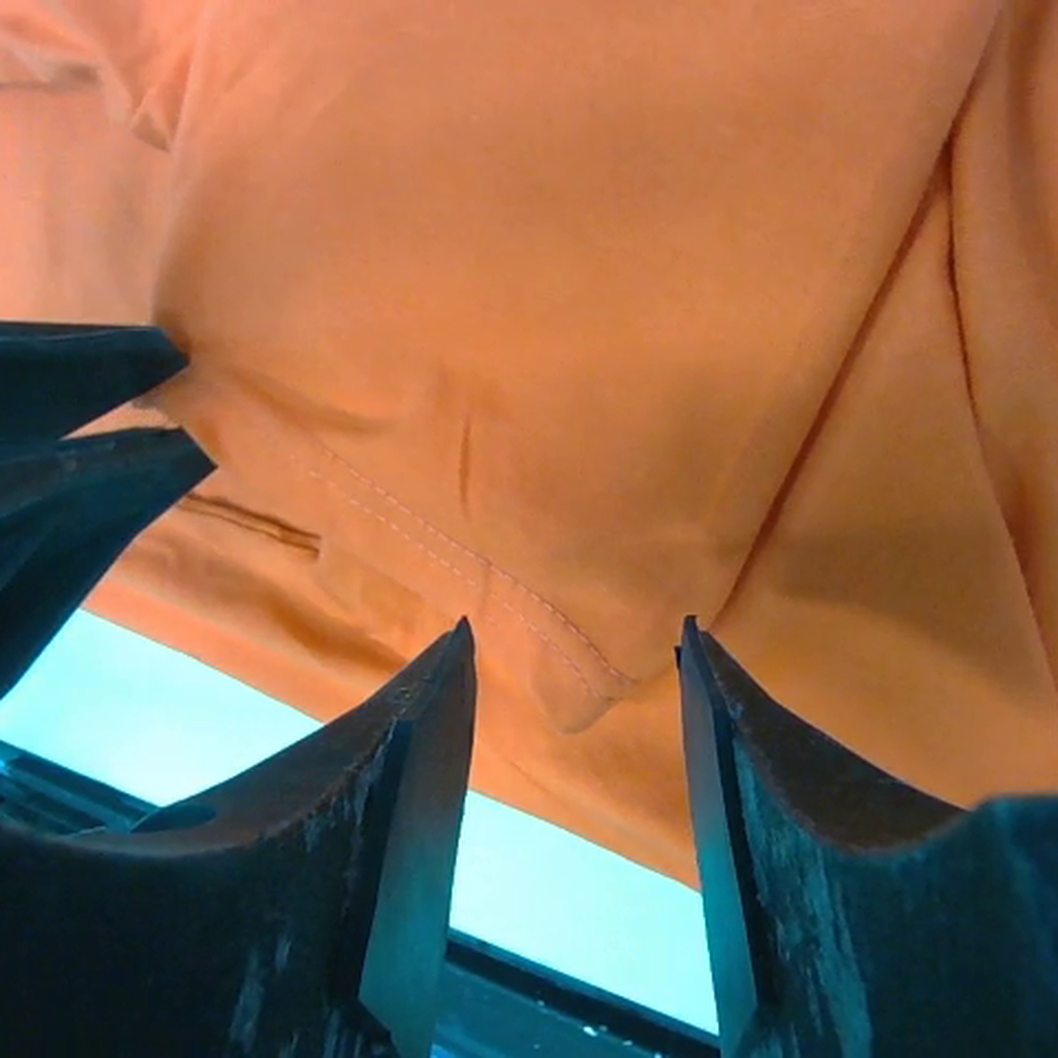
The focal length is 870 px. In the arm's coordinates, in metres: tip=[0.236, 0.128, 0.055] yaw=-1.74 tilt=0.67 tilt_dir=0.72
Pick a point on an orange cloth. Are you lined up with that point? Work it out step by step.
Orange cloth: at (607, 331)
Spot straight below the gripper: (662, 573)
Error right in the picture ≈ -0.012 m
Error up in the picture ≈ 0.047 m
Picture right, in the arm's axes = (cos(yaw), sin(yaw)) = (cos(-1.74), sin(-1.74)) = (-0.168, -0.986)
Picture up, in the arm's axes = (-sin(yaw), cos(yaw)) = (0.986, -0.168)
Move = error right × picture right + error up × picture up = -0.012 × (-0.168, -0.986) + 0.047 × (0.986, -0.168) = (0.048, 0.004) m
Goal = tip + move = (0.236, 0.128) + (0.048, 0.004) = (0.284, 0.132) m
Length of the move = √(0.048² + 0.004²) = 0.048 m
Lined up (within 0.02 m)? 0.048 ≥ 0.02, so no
